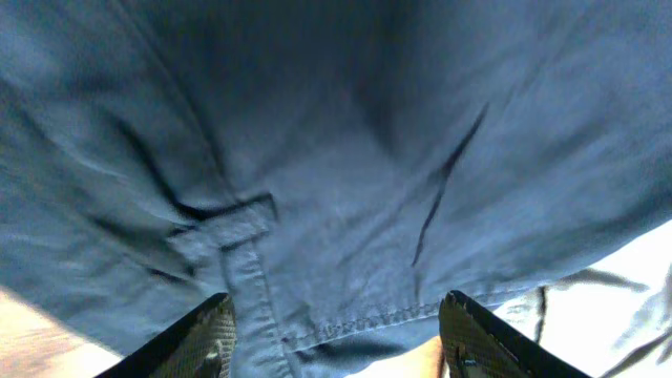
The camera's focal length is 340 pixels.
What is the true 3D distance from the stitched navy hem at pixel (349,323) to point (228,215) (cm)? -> I'd say 7.9 cm.
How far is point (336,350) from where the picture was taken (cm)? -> I'd estimate 16.4 cm.
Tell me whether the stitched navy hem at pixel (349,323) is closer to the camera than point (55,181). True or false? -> False
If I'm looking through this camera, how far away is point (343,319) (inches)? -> Close to 6.3 in.
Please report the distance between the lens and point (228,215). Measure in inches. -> About 5.0 in from the camera.
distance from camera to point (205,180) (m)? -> I'd estimate 0.122 m.
